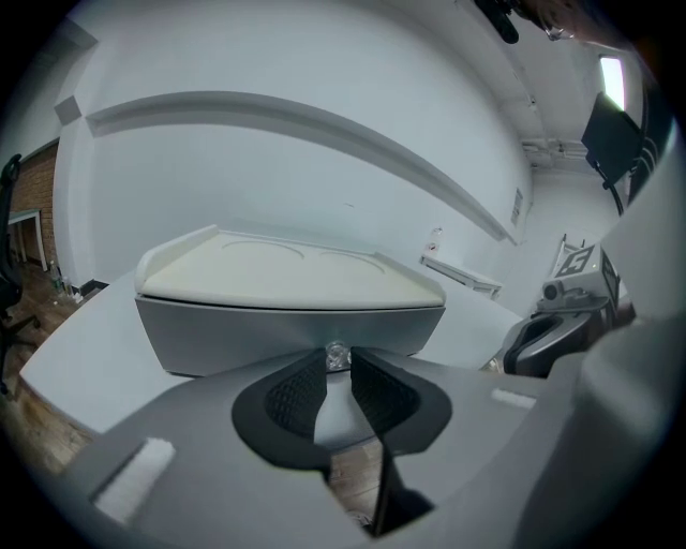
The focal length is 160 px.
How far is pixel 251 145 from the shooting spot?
2.342 feet

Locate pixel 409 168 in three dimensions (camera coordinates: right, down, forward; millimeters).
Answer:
(520, -804, 1068)

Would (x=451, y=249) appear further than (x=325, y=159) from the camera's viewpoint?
Yes

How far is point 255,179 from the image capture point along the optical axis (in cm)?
80.2

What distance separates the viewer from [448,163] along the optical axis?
1.005 m

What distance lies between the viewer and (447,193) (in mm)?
1253

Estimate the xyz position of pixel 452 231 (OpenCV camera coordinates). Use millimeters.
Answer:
(1132, -432, 1446)

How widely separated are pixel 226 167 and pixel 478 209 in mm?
2279

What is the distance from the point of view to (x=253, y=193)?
82.8 centimetres

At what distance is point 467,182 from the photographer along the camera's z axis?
1130 mm

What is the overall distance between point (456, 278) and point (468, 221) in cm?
86.9

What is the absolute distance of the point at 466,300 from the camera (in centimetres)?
39.9

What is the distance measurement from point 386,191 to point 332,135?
1.742ft

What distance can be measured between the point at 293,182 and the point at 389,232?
78.8 cm

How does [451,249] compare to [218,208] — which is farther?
[451,249]

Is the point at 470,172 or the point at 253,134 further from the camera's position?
the point at 470,172

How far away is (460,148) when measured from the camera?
0.985 metres
